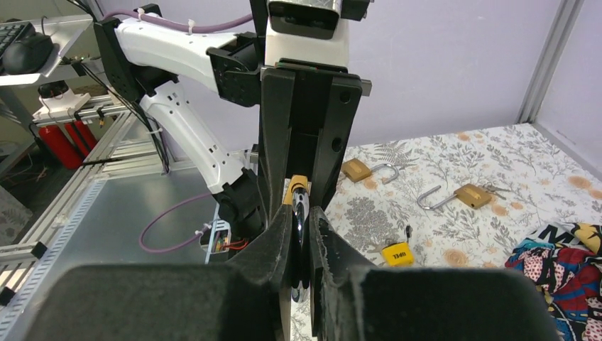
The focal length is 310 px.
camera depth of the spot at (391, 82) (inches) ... 30.7
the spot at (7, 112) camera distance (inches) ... 88.2
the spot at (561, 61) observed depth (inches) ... 28.9
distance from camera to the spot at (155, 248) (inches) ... 25.3
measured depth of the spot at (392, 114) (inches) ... 33.1
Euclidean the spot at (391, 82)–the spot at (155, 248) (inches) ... 26.7
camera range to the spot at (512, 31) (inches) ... 28.2
